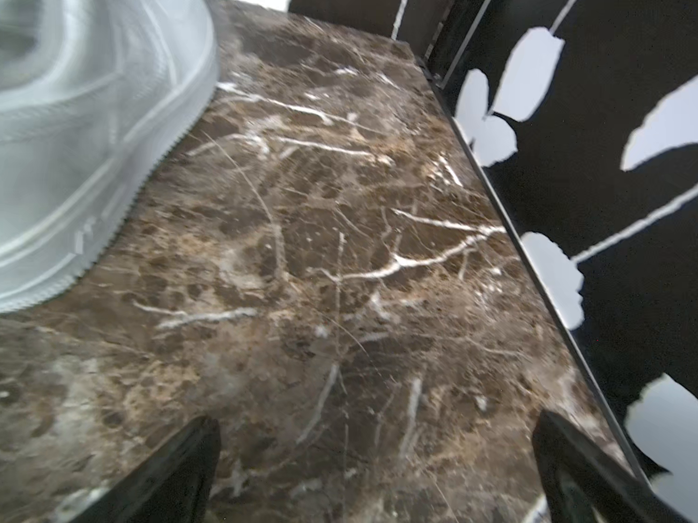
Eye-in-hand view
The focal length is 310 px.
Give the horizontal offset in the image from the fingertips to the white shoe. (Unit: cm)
12.8 cm left

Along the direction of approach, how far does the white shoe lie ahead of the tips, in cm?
6.2 cm

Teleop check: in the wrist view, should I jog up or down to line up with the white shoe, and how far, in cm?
6.7 cm up

